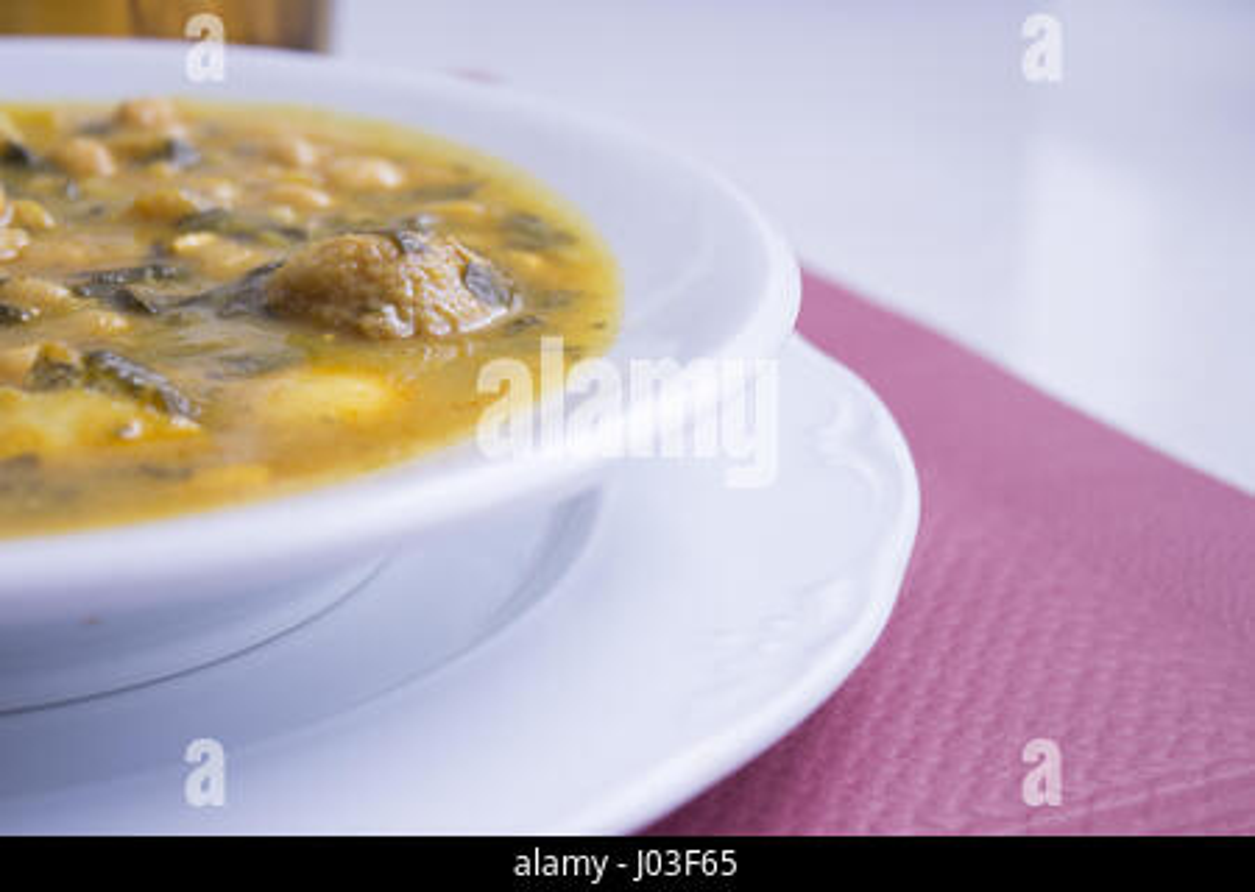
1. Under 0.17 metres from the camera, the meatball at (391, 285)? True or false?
False
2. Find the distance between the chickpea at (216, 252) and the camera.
Approximately 0.391 metres
